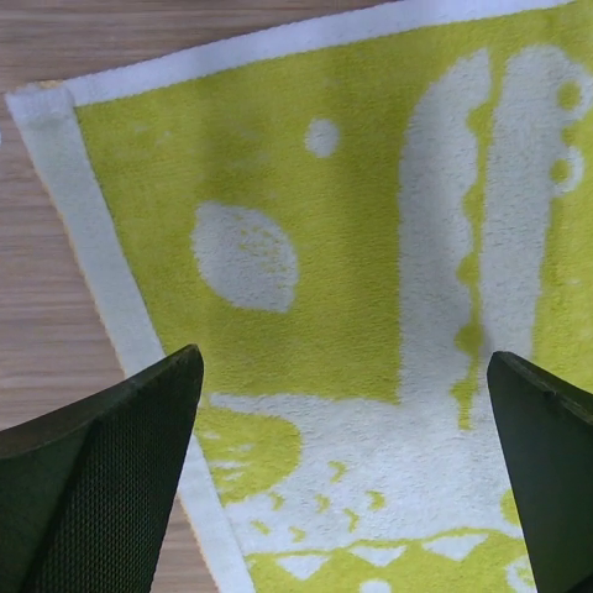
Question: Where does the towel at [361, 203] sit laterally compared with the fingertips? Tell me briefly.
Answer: That's 0.4 cm to the right.

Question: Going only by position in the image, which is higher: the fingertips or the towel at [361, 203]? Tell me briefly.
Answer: The towel at [361, 203] is higher in the image.

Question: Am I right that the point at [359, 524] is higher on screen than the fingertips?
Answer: No.

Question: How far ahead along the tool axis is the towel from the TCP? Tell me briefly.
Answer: Around 3.0 cm to go.

